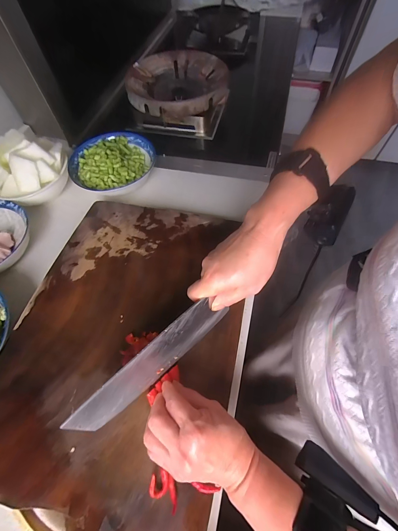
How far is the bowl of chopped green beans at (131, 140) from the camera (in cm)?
53.6
